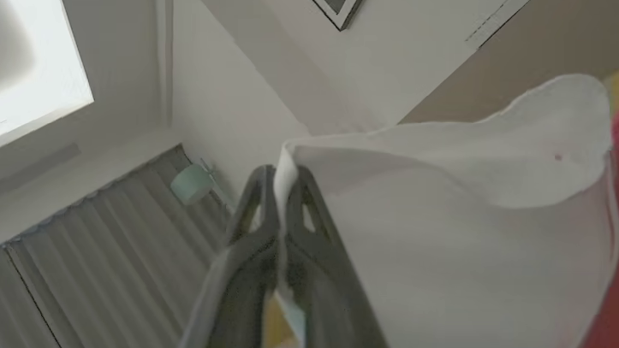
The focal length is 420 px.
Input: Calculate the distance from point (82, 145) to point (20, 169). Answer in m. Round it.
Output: 0.45 metres
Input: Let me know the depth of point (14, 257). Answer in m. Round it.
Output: 2.97 metres
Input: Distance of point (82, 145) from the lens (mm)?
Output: 3085 millimetres
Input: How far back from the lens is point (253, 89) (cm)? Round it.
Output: 202 centimetres
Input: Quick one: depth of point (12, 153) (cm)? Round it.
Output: 262 centimetres
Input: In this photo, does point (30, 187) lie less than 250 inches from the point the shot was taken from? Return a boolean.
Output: True
